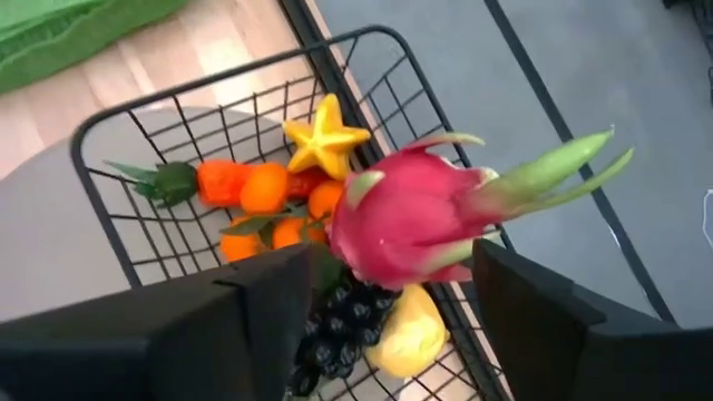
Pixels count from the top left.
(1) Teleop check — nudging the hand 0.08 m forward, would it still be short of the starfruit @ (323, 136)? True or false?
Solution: True
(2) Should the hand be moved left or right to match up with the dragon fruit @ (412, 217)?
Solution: Right
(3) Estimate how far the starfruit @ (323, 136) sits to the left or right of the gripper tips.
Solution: Left by 3 cm
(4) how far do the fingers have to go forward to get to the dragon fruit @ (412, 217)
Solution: 6 cm
